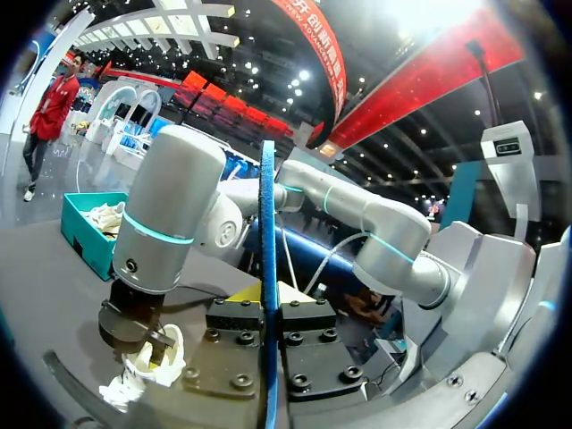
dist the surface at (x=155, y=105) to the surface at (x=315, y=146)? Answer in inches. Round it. 223 inches
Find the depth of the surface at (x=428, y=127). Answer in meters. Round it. 3.68 meters
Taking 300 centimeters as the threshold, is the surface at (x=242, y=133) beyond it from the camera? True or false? true
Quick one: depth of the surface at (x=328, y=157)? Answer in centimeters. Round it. 682 centimeters
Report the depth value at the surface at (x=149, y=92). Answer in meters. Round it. 3.70 meters
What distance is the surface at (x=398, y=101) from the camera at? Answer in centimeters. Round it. 321 centimeters
